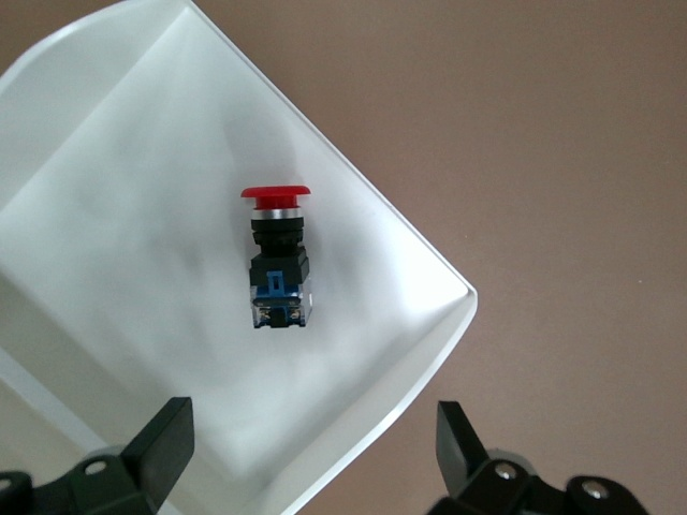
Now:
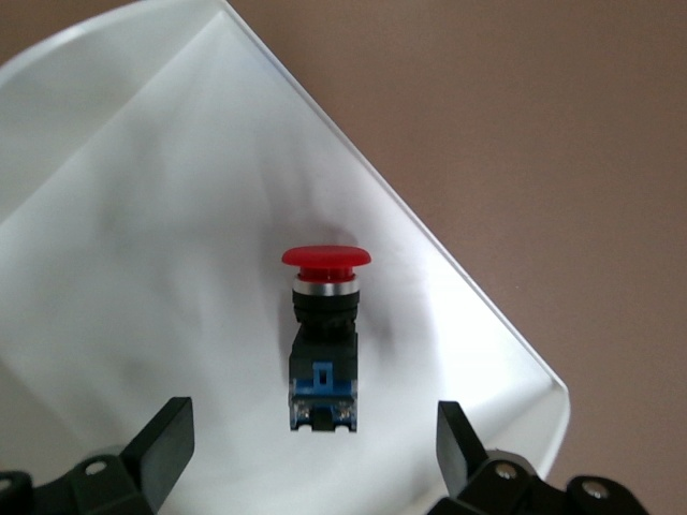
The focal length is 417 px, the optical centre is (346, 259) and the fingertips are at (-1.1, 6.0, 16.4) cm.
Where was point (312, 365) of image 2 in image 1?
[267, 273]
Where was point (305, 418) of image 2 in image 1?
[266, 319]
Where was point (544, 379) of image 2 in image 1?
[462, 288]
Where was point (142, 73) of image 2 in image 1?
[125, 62]
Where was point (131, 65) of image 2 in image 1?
[115, 56]
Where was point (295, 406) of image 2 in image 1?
[256, 308]
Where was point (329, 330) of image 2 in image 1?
[278, 247]
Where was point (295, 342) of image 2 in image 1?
[254, 258]
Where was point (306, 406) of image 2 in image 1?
[265, 308]
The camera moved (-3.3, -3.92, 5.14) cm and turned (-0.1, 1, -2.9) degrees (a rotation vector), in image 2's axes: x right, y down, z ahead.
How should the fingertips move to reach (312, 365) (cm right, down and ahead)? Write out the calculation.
Same point in image 1: (267, 273)
Lens distortion: small
With the camera's turn undone = (267, 273) rotated by (0.1, -1, 2.9) degrees = (259, 268)
Parallax in y = 268 - 365 = -97 px
Pixels from centre = 268 - 259 = 9 px
Depth = (focal length · move down - pixels from centre · move ahead) / parallax = (417 · (-3.92) - 9 · 5.14) / (-97) = (-1634.64 - 46.26) / (-97) = -1680.9 / (-97) = 17.3 cm
Right of the camera = (x - centre x) · depth / focal length = (312 - 346) · 17.3 / 417 = -1.4 cm
Down from the camera = (y - centre y) · depth / focal length = (365 - 259) · 17.3 / 417 = 4.4 cm
Offset = (right, down, depth) - fingertips = (-1.4, 4.4, 17.3) - (-1.1, 6.0, 16.4) = (-0.3, -1.6, 0.9) cm
Is that point where the fingertips would close? maybe
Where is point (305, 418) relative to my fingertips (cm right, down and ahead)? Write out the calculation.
Same point in image 1: (266, 319)
Lens distortion: small
With the camera's turn undone = (266, 319) rotated by (0.1, -1, 2.9) degrees = (256, 314)
Parallax in y = 314 - 418 = -104 px
Pixels from centre = 314 - 259 = 55 px
Depth = (focal length · move down - pixels from centre · move ahead) / parallax = (417 · (-3.92) - 55 · 5.14) / (-104) = (-1634.64 - 282.7) / (-104) = -1917.34 / (-104) = 18.4 cm
Right of the camera = (x - centre x) · depth / focal length = (305 - 346) · 18.4 / 417 = -1.8 cm
Down from the camera = (y - centre y) · depth / focal length = (418 - 259) · 18.4 / 417 = 7.0 cm
Offset = (right, down, depth) - fingertips = (-1.8, 7.0, 18.4) - (-1.1, 6.0, 16.4) = (-0.7, 1.0, 2.0) cm
Is that point where the fingertips would close? no
